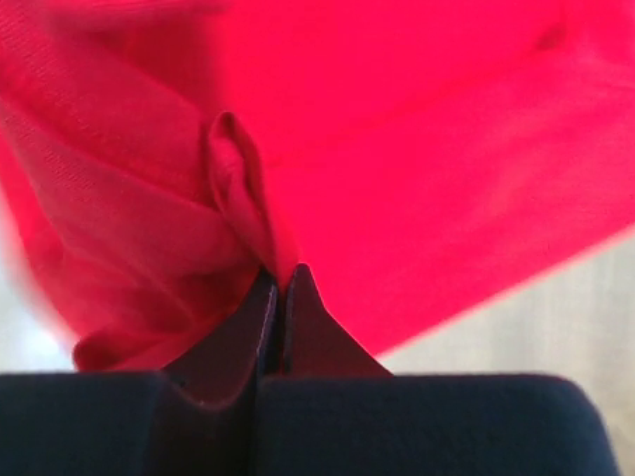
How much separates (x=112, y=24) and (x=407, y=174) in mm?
127

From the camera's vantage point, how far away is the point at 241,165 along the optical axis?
15.1 centimetres

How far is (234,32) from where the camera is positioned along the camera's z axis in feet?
0.617

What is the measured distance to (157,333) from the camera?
0.599ft

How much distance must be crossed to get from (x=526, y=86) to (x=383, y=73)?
62mm

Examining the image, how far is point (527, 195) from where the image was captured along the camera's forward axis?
0.811 feet

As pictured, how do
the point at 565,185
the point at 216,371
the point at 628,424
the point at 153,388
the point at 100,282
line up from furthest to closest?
the point at 628,424 > the point at 565,185 > the point at 100,282 > the point at 216,371 > the point at 153,388

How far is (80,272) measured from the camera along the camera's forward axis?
0.594 feet

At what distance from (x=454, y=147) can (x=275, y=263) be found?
0.119 meters

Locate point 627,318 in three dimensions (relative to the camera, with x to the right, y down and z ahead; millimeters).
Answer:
(168, 43, 302)

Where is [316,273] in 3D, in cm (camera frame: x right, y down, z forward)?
(-0.1, 1.5, 23.4)

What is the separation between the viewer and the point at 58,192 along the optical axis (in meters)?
0.165

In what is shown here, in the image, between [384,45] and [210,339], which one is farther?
[384,45]

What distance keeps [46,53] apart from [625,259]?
280 mm

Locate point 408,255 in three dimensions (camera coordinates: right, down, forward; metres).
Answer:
(0.040, 0.007, 0.242)

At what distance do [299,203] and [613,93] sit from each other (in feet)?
0.479

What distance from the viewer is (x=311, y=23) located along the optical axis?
197 mm

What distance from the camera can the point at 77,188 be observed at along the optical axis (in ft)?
0.539

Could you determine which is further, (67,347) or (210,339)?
(67,347)

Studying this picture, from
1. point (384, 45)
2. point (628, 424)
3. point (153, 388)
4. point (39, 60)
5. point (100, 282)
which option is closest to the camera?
point (153, 388)

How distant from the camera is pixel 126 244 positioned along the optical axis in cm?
17.2

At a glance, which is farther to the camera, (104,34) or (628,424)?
(628,424)
